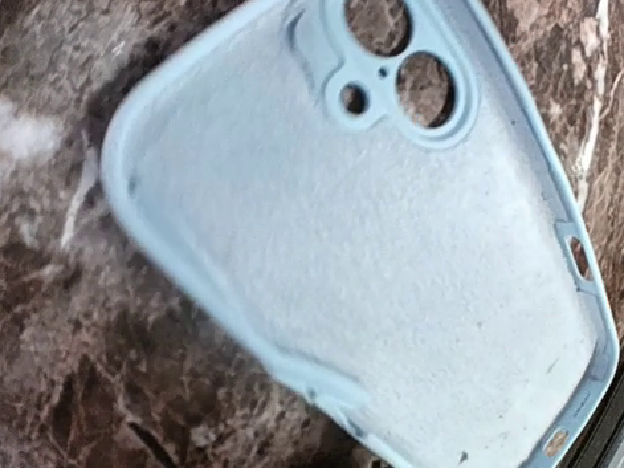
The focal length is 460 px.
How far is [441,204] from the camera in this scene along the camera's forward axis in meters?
0.09

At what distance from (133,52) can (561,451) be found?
161 millimetres

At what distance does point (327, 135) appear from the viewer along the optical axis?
0.08 metres

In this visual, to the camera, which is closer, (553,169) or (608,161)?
(553,169)

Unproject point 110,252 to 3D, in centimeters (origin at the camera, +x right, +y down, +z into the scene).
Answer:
(-3.3, 0.3, 6.9)

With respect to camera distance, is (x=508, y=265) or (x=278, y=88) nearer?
(x=278, y=88)

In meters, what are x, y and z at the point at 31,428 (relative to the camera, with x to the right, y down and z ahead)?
(-0.051, 0.034, 0.065)

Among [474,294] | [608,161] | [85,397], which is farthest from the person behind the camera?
[608,161]

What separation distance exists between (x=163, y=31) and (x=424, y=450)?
0.343 ft

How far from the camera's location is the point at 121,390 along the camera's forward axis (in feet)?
0.24

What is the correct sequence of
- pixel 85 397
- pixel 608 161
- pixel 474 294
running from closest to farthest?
pixel 85 397 → pixel 474 294 → pixel 608 161

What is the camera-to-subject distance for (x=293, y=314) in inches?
3.14

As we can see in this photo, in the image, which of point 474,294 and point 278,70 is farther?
point 474,294

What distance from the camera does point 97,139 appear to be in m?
0.07

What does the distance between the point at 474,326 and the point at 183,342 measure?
65 millimetres

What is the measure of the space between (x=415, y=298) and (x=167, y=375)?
51 mm

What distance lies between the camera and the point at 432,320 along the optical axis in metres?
0.09

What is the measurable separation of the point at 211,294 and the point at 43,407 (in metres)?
0.04

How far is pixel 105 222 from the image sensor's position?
0.223ft

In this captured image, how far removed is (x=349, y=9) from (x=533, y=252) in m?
0.07

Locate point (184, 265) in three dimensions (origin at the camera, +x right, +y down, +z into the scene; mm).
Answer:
(-21, 5, 72)

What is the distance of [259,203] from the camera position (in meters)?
0.07

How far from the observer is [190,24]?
0.07 meters
